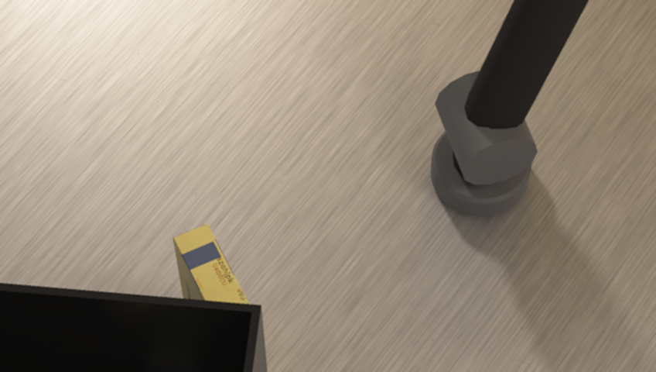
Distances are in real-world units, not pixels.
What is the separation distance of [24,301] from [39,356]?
0.394ft

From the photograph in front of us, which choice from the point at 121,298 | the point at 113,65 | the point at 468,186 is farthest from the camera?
the point at 113,65

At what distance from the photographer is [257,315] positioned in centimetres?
161.6

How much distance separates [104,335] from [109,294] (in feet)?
0.262

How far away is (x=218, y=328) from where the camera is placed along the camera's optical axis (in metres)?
1.654

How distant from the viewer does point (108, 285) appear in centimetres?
188.3

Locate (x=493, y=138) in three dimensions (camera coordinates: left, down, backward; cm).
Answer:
(-17.2, -4.9, -181.2)

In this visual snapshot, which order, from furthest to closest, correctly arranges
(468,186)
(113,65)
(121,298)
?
(113,65), (468,186), (121,298)

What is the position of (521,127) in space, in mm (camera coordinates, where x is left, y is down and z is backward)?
(-202, -61, -1828)

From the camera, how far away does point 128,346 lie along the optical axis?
1708 mm

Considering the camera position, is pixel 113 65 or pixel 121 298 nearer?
pixel 121 298

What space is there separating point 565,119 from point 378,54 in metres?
0.231

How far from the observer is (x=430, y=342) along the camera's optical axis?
1844 mm

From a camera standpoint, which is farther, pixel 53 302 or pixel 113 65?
pixel 113 65

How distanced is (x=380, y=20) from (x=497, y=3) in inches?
5.57

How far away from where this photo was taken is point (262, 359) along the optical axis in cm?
168.1

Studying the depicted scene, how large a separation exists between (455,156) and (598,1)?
0.316 meters

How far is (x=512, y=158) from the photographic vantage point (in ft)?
6.057

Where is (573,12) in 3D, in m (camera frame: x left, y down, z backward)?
(-0.236, -0.166, -1.674)

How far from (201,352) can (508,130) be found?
398 millimetres

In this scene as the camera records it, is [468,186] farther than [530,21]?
Yes

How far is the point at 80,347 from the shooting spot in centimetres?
172.2

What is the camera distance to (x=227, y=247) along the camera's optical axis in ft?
6.253
